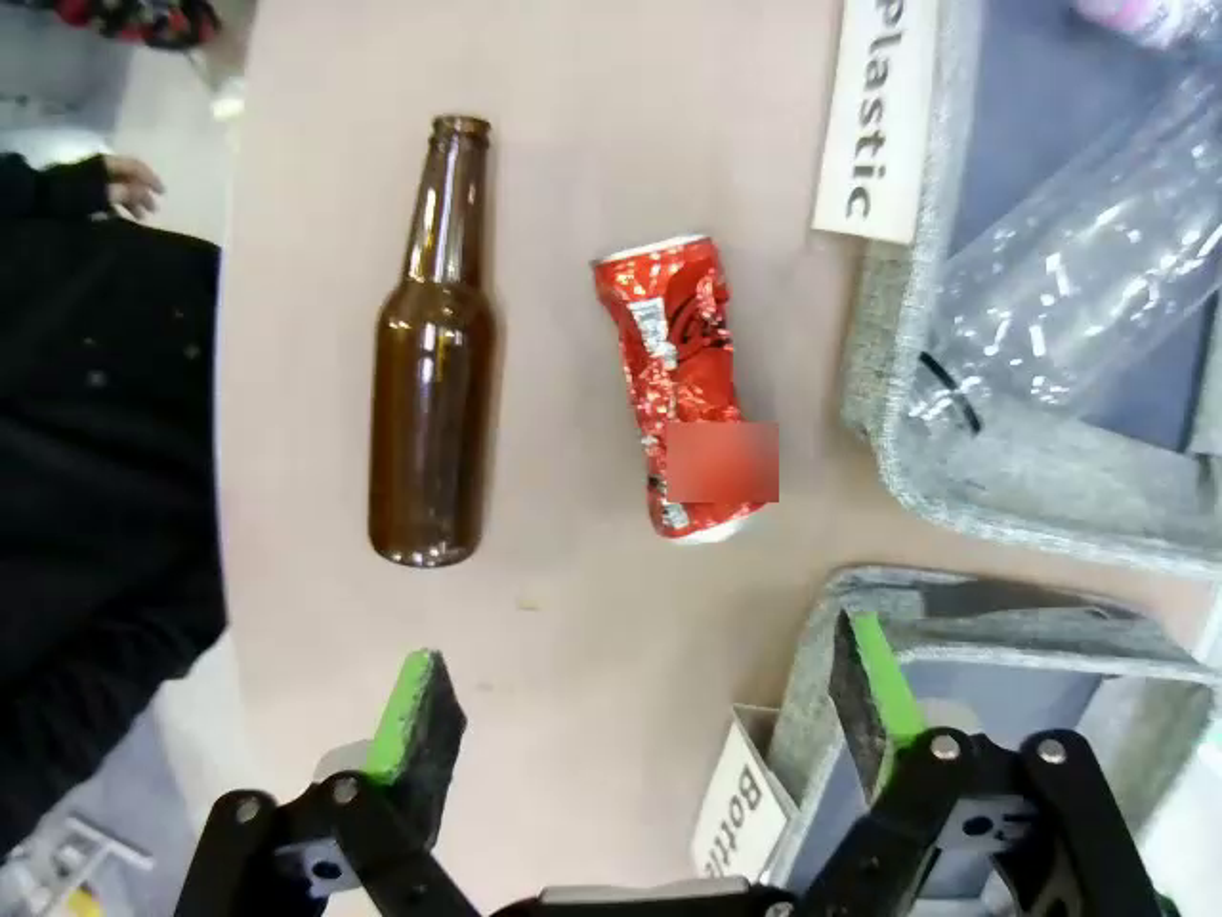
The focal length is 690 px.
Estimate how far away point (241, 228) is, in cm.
31.1
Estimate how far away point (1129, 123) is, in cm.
23.6
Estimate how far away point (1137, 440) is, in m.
0.27
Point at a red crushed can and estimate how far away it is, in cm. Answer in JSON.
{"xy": [686, 409], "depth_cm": 27.5}
